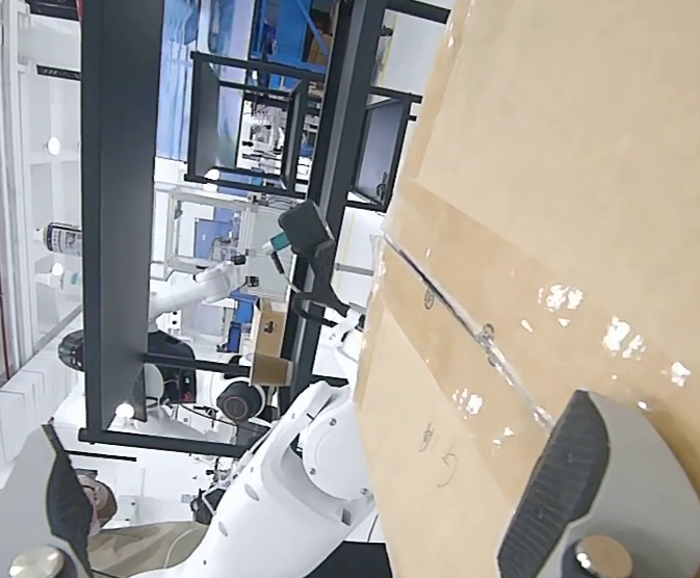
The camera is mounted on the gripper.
The spot at pixel (621, 277) and the spot at pixel (674, 558): which one is nearer to the camera? -> the spot at pixel (674, 558)
The spot at pixel (338, 87) and the spot at pixel (645, 75): which one is nearer to the camera? -> the spot at pixel (645, 75)
The spot at pixel (613, 291) and the spot at pixel (580, 530): which one is nearer to the camera? -> the spot at pixel (580, 530)
